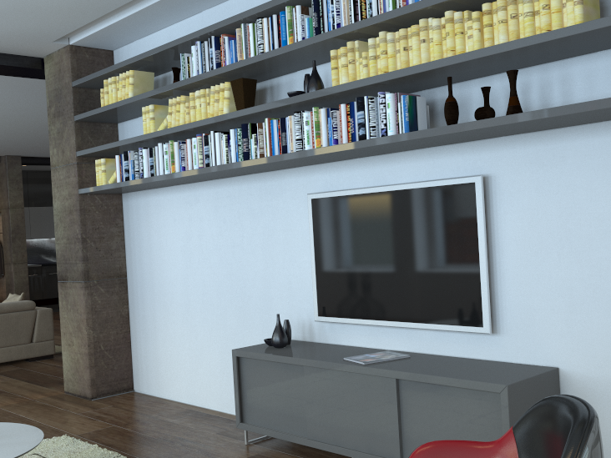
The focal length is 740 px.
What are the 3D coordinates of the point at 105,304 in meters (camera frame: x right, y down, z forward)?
(-1.71, 0.64, 6.38)

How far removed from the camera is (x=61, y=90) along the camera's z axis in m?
6.40

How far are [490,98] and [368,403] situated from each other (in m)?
1.69

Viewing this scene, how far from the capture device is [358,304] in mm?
4396

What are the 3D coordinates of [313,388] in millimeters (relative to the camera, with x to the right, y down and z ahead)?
(45, 898, 4162)

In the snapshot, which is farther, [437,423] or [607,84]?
[437,423]

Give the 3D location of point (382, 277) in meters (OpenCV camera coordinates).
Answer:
(0.44, 0.28, 4.24)

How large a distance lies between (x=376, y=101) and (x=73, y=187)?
134 inches

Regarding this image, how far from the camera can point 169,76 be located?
232 inches

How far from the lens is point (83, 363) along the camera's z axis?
6.32 m

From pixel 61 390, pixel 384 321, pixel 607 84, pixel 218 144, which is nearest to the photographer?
pixel 607 84

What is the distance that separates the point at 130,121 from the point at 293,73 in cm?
209

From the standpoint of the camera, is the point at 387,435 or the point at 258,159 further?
the point at 258,159

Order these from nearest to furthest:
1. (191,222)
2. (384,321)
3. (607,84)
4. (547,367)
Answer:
(607,84) < (547,367) < (384,321) < (191,222)

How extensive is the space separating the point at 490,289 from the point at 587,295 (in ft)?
1.71

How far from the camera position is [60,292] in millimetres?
6587

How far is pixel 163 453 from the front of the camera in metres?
4.59

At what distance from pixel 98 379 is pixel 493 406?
3.99 meters

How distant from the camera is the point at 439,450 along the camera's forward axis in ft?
7.66

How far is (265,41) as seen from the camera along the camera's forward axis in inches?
176

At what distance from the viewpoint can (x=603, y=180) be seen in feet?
10.9

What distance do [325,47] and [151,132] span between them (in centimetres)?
182

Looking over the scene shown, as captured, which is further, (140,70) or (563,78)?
(140,70)
